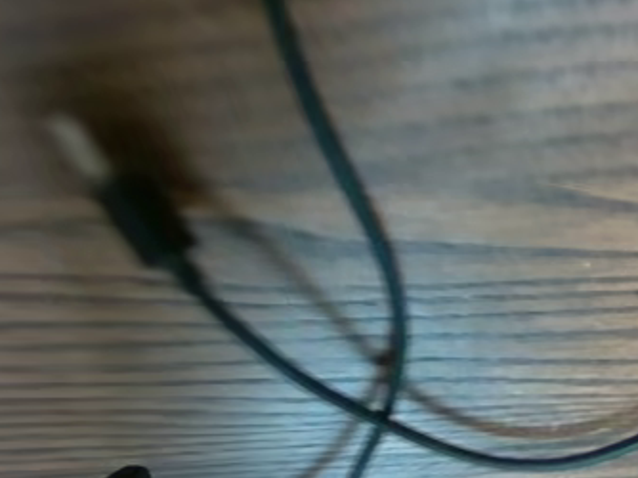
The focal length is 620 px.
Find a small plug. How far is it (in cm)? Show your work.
Pixel: (132, 197)
Edge pixels: (69, 115), (179, 260)
Apparent size = sqrt((179 - 69)**2 + (260 - 115)**2) = 182 px
Real size ~ 3.5 cm
Distance from the camera = focal length * real size / apparent size = 620 * 3.5 / 182 = 11.9 cm
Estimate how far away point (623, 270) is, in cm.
14.4
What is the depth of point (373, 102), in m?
0.122
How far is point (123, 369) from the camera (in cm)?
14.4
